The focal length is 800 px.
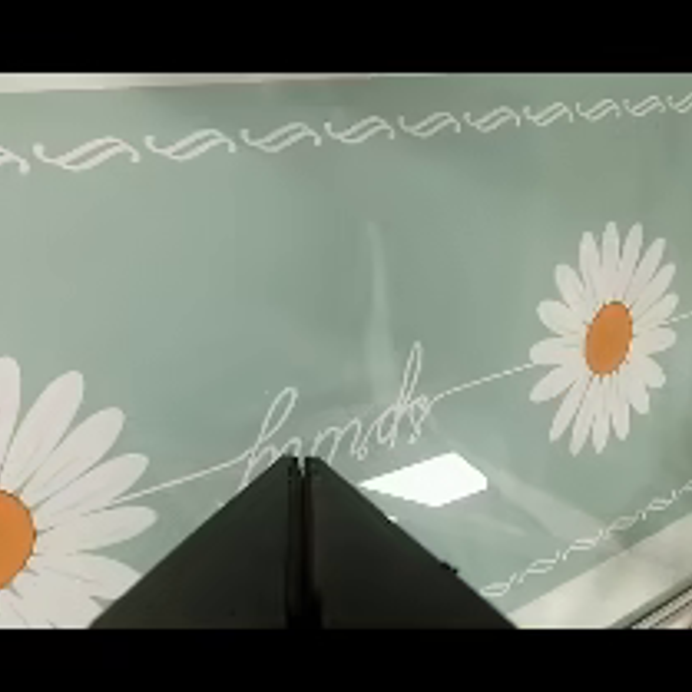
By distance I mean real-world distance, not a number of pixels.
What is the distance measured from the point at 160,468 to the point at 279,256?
0.280ft

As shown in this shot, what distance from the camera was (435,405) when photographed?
1.126 feet

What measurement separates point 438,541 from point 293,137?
19.1 cm

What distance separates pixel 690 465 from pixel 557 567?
0.387 feet

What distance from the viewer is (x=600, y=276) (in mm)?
394

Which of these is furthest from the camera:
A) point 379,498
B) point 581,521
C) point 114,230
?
point 581,521

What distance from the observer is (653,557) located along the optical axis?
0.473m

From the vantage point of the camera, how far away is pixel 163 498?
0.273m

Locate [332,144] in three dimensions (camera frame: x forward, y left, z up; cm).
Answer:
(29.0, 0.5, 7.3)

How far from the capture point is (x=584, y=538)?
427 mm

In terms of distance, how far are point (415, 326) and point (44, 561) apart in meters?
0.166

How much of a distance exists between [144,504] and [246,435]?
0.044m

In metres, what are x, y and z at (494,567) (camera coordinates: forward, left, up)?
(0.388, -0.072, -0.108)

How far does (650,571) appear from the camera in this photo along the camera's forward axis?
47.4 centimetres

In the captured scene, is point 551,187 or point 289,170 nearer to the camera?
point 289,170

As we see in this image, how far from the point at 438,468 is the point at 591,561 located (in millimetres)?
140

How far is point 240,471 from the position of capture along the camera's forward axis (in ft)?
0.950

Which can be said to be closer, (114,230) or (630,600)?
(114,230)

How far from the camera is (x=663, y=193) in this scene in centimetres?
41.2

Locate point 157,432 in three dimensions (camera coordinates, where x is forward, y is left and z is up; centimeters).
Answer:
(26.7, 6.4, -2.9)

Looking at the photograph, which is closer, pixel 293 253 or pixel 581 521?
pixel 293 253

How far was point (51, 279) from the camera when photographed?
23.8 cm

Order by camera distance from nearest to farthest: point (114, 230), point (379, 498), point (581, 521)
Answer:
point (114, 230) < point (379, 498) < point (581, 521)
